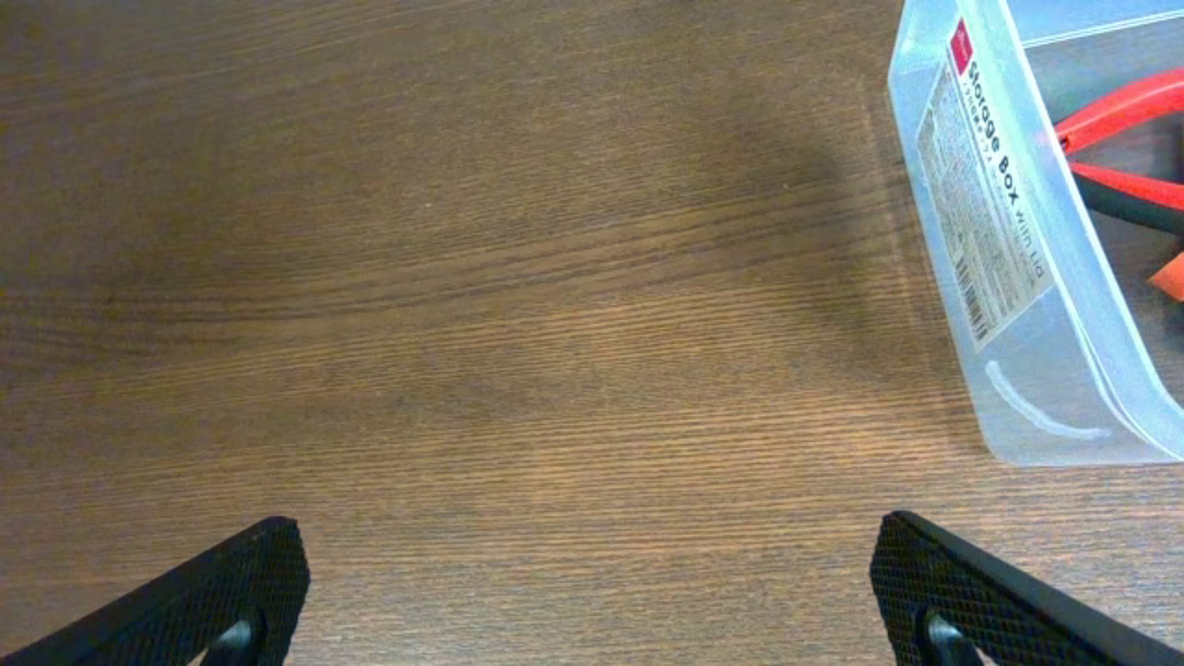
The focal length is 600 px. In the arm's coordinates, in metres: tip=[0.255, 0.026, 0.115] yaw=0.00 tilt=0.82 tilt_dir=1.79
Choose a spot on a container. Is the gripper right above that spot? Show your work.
Container: at (1066, 332)
Spot straight below the gripper: (671, 546)
Gap right in the image ≈ 0.093 m
Gap up in the image ≈ 0.042 m
Image right, in the arm's axes = (cos(yaw), sin(yaw)) = (cos(0.00), sin(0.00)) = (1.000, 0.000)
Image up, in the arm's axes = (-sin(yaw), cos(yaw)) = (0.000, 1.000)
Move = gap right · image right + gap up · image up = 0.093 · (1.000, 0.000) + 0.042 · (0.000, 1.000) = (0.093, 0.042) m
Goal = tip + move = (0.255, 0.026) + (0.093, 0.042) = (0.348, 0.068) m
Length of the move = √(0.093² + 0.042²) = 0.102 m
Lined up (within 0.02 m)? 0.102 ≥ 0.02, so no
